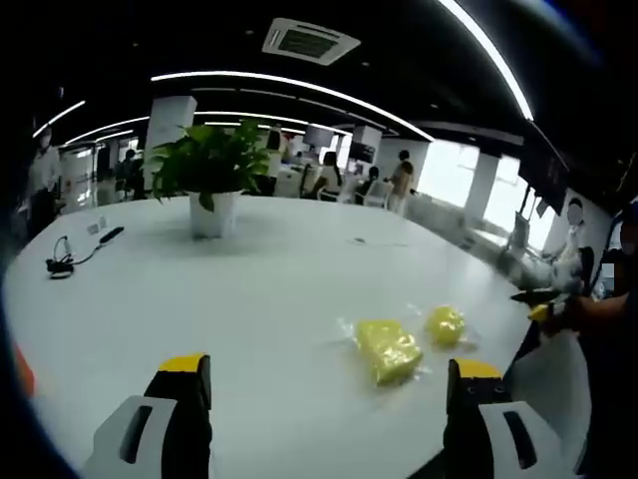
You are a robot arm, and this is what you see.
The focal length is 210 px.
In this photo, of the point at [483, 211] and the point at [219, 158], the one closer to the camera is the point at [219, 158].
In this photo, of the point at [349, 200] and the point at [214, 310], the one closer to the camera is the point at [214, 310].
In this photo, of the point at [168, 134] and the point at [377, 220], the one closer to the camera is the point at [377, 220].
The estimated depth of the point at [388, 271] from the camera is 22 inches.
